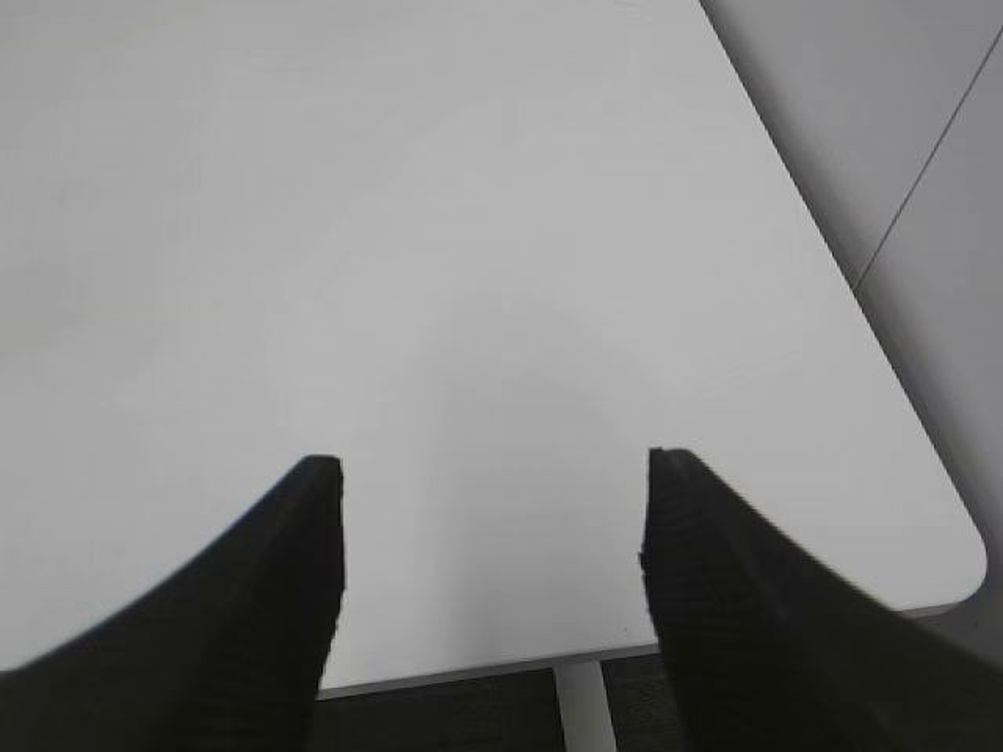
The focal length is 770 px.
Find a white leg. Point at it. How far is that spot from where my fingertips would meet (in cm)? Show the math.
Where the fingertips would meet: at (497, 508), depth ~ 12.1 cm
White leg: at (583, 704), depth ~ 94.3 cm
Forward = object depth - fingertip depth = 94.3 - 12.1 = 82.2 cm
Right of the fingertips ~ 9.7 cm
Down from the fingertips ~ 40.9 cm
Total distance = sqrt(forward**2 + right**2 + down**2) = sqrt(82.2**2 + 9.7**2 + 40.9**2) = 92.3 cm
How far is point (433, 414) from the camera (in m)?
0.397
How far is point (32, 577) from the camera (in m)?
0.342
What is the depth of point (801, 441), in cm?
39.1
